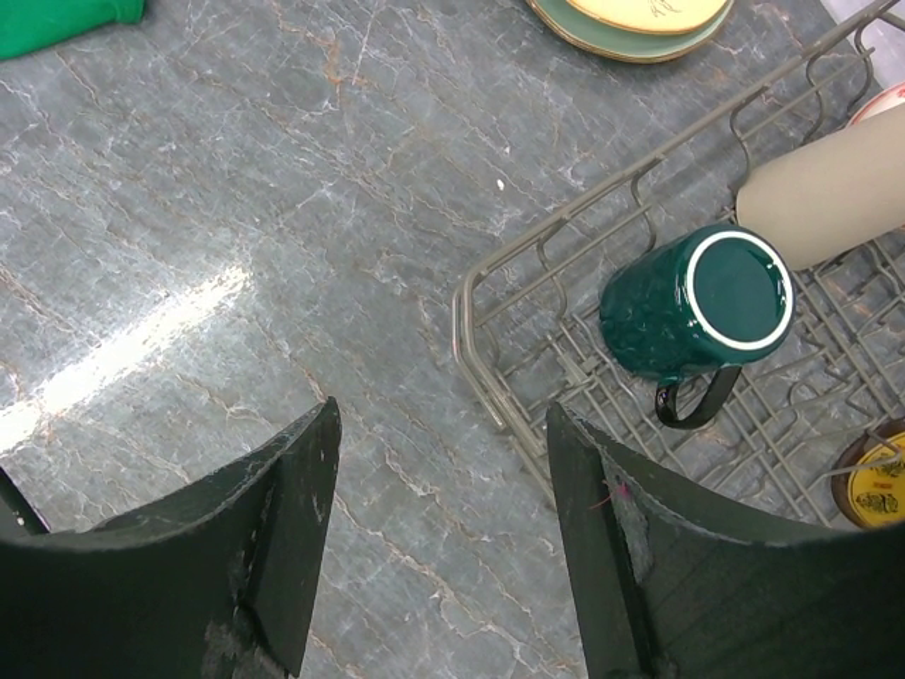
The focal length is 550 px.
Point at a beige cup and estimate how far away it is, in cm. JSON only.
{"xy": [827, 197], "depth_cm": 34.1}
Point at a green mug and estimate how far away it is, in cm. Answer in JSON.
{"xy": [704, 304], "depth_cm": 30.4}
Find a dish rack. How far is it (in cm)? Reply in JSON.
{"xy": [529, 350], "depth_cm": 38.0}
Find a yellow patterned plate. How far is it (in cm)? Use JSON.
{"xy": [868, 494], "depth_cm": 38.6}
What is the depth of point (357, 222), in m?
0.368
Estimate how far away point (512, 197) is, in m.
0.392
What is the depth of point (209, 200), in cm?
35.1
